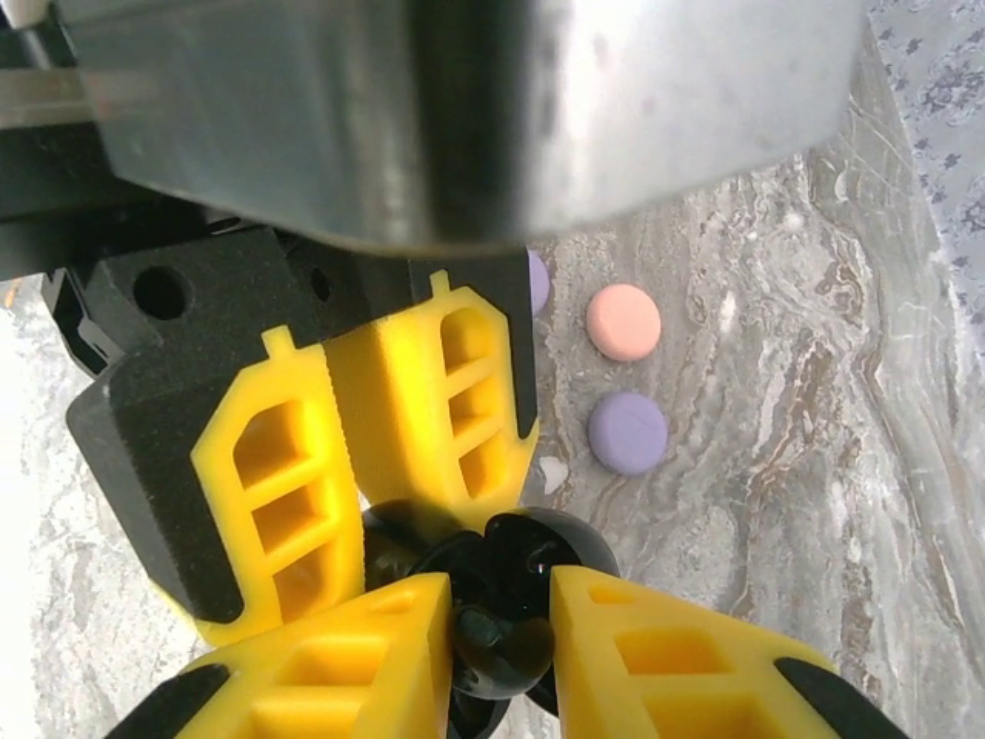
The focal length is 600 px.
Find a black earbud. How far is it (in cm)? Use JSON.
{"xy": [516, 647], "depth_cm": 8.3}
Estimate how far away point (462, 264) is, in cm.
9.4
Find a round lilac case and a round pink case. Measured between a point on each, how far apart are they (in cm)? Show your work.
Round lilac case: pixel (628, 431), depth ≈ 35.5 cm
Round pink case: pixel (624, 322), depth ≈ 37.1 cm
Gap in the image plane ≈ 6.6 cm
Depth gap = 37.1 - 35.5 = 1.6 cm
Straight-line distance = √(gap in the image plane² + depth gap²) = √(6.6² + 1.6²) = 6.8 cm
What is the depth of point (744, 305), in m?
0.432
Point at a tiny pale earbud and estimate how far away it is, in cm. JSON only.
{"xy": [550, 470], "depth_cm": 35.4}
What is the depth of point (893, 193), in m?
0.518
